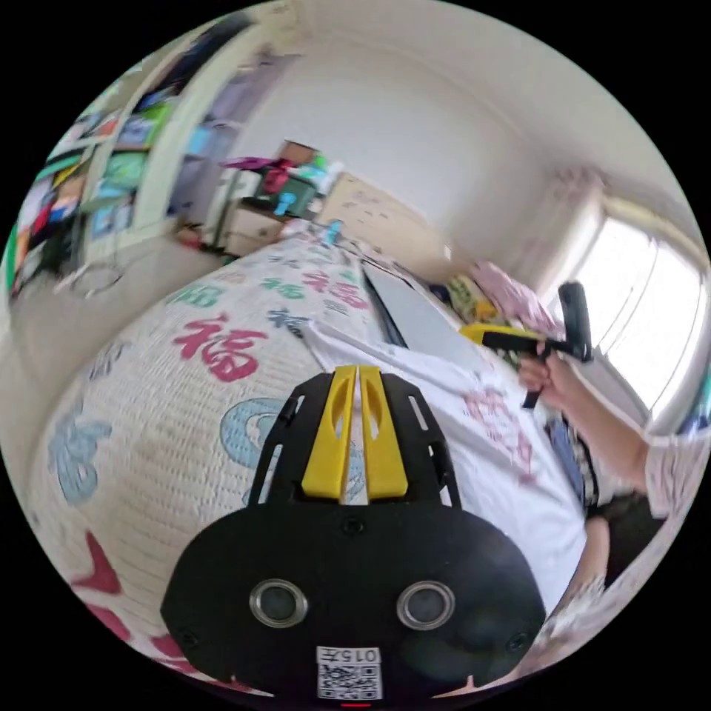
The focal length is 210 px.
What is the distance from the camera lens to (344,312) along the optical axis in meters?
0.622

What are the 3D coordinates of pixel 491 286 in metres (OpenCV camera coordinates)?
(1.364, -0.795, 1.806)

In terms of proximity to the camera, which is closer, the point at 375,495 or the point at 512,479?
the point at 375,495

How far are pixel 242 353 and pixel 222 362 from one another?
42 millimetres

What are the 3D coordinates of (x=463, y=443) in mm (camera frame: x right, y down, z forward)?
(216, 165, 382)

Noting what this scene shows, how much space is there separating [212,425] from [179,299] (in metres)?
0.313

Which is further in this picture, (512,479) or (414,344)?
(414,344)

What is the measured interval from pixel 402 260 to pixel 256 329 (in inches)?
98.15

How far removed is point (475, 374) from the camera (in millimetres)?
715

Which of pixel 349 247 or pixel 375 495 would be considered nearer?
pixel 375 495

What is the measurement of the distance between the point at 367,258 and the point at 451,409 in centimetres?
179.5

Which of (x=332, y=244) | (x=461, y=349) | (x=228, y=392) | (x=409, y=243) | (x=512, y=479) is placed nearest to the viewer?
(x=228, y=392)

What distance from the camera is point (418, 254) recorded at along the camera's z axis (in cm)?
237.8

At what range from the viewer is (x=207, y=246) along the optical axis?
66.80 inches

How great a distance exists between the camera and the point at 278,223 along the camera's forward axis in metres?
1.548

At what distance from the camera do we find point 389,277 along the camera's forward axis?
1549 mm

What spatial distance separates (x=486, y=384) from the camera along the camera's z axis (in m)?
0.712

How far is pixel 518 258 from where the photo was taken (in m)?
2.085

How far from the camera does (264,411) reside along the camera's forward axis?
0.871ft

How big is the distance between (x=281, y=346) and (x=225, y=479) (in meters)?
0.259

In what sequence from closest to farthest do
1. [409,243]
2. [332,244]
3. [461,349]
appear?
[461,349] < [332,244] < [409,243]

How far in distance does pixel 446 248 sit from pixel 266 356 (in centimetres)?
280.7

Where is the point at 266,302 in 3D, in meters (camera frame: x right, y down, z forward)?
(-0.227, -0.150, 0.472)
